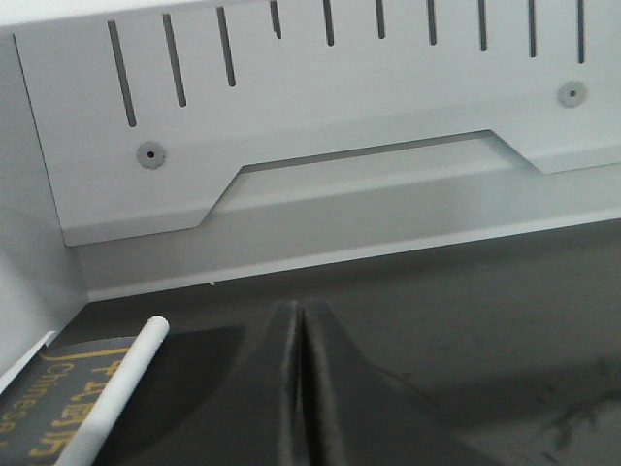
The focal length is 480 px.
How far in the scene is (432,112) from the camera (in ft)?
3.13

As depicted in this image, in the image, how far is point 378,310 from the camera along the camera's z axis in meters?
0.77

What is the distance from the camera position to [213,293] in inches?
37.23

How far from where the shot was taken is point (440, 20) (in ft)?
3.02

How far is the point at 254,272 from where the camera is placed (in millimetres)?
1015

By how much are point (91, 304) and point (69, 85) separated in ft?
1.42

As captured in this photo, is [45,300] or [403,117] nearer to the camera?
[45,300]

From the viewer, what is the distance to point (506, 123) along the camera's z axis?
3.179 feet

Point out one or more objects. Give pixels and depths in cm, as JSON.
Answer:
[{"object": "white tube", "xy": [112, 392], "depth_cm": 56.9}, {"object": "dark sheet", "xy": [49, 412], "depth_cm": 60.6}]

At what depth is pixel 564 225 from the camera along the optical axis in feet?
3.43

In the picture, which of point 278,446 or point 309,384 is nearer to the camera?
point 278,446

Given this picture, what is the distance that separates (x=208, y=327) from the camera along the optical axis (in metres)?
0.79

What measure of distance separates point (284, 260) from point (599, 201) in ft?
2.27

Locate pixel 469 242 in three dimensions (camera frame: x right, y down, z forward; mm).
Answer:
(371, 62, 1029)

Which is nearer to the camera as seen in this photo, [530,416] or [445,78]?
[530,416]

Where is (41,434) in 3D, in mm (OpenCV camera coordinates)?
(-297, 258, 563)

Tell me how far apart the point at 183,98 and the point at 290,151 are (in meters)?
0.23

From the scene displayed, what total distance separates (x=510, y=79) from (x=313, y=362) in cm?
100.1
